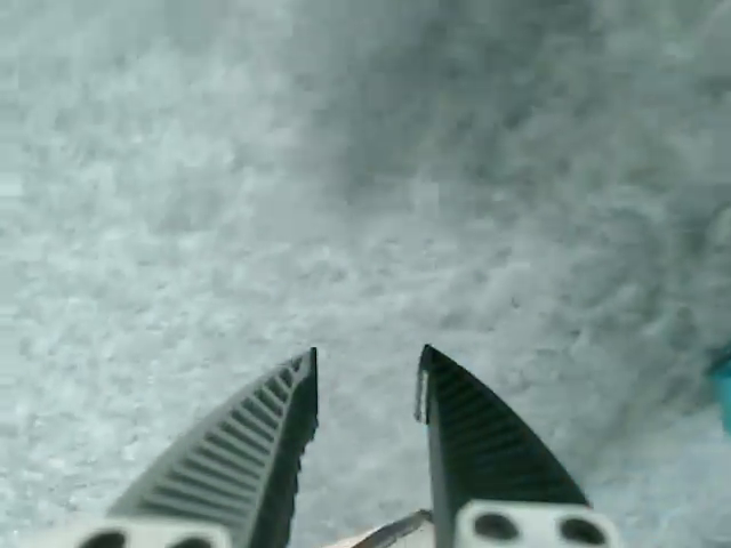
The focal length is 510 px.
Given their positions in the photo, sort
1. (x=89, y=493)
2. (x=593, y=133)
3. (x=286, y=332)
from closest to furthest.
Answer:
(x=593, y=133) < (x=286, y=332) < (x=89, y=493)

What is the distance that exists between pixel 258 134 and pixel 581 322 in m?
0.130

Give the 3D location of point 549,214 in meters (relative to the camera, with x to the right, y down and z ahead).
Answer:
(0.058, -0.020, 0.161)

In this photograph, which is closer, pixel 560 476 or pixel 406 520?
pixel 560 476

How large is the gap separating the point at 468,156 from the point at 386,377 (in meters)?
0.089

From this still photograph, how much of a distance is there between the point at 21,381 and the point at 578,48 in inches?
8.15

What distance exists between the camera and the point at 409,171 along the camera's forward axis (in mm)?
150

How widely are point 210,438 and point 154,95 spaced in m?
0.090

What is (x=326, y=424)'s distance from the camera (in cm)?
20.7

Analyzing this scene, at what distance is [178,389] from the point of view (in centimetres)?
19.0

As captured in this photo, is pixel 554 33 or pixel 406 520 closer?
pixel 554 33

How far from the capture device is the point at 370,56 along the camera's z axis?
13.2 cm

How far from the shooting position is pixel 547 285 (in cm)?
17.7

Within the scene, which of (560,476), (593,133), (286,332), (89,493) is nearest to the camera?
(560,476)

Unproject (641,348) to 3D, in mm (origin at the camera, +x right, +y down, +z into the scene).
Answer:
(106, 27, 197)

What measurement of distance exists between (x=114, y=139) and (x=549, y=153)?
0.398ft

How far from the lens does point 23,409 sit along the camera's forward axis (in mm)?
190

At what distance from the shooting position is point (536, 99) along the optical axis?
14.1cm

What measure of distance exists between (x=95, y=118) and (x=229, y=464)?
0.325 ft

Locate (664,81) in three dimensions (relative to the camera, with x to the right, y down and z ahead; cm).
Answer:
(8.2, -5.3, 14.1)

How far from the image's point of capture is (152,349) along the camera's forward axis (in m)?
0.179

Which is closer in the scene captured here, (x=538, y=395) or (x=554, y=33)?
(x=554, y=33)

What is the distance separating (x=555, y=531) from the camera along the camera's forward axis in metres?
0.072
